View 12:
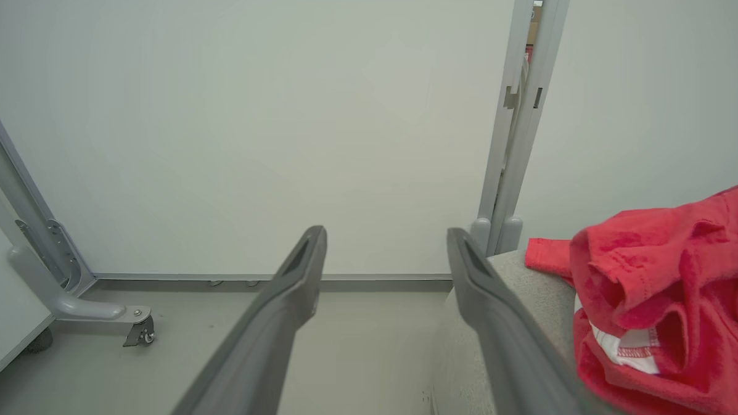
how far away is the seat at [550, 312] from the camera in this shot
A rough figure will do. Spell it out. twenty-eight centimetres
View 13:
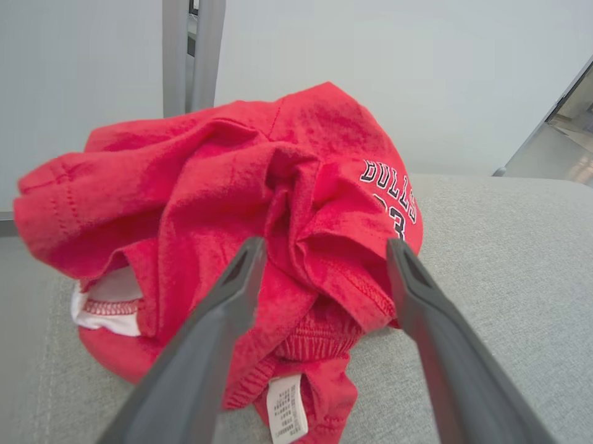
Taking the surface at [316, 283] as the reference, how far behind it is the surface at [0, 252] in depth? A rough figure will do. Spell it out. forty-three centimetres
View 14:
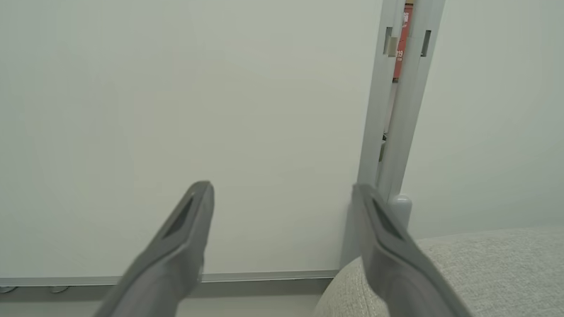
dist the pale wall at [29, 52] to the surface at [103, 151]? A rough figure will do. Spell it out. sixteen centimetres
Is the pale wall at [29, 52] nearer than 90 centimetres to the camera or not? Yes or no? yes
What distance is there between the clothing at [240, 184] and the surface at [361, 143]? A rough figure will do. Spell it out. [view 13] eight centimetres
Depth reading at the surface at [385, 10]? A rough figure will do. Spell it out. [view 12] fifty centimetres
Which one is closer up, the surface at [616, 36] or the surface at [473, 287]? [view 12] the surface at [473, 287]
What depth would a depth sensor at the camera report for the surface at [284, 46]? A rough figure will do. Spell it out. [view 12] fifty-three centimetres
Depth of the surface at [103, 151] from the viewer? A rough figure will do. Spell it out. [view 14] fifty-two centimetres
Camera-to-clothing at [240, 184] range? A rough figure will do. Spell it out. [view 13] fourteen centimetres
